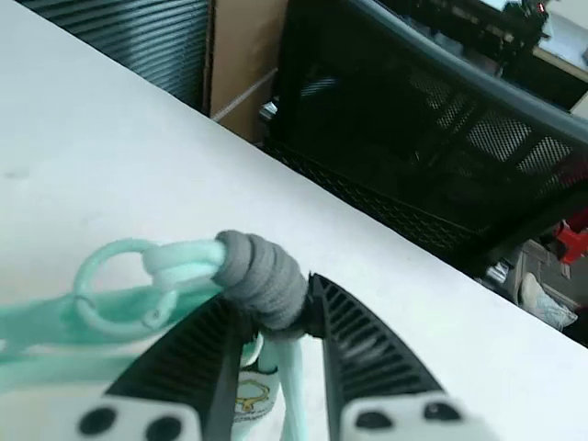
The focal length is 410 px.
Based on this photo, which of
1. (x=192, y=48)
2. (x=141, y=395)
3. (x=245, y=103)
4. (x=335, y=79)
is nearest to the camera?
(x=141, y=395)

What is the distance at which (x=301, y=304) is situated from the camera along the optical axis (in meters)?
0.115

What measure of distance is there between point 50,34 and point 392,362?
0.608 metres

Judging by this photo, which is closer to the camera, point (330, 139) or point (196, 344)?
point (196, 344)

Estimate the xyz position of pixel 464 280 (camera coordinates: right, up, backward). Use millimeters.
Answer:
(178, -66, -458)

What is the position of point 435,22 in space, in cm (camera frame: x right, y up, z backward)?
(35.2, 52.9, -110.8)

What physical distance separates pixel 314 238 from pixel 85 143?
0.253 metres

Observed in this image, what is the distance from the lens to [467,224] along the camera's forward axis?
0.629 metres

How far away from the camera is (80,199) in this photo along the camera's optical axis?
1.246ft

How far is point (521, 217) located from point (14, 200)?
58.2cm

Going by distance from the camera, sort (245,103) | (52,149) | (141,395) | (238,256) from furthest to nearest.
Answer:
(245,103)
(52,149)
(238,256)
(141,395)

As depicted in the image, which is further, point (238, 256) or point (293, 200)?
point (293, 200)

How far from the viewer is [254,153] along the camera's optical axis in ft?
1.606

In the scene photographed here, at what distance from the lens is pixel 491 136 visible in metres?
0.467

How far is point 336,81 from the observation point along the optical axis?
21.61 inches

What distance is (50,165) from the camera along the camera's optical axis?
39.4 cm

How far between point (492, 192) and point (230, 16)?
0.835 metres

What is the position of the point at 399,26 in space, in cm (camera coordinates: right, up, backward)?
(9.3, 18.8, -40.2)

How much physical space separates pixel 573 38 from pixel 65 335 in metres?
1.743

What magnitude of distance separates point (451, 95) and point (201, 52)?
32.97 inches

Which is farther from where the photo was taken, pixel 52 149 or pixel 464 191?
pixel 464 191

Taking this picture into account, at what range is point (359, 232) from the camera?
1.505 ft

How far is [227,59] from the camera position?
1139mm
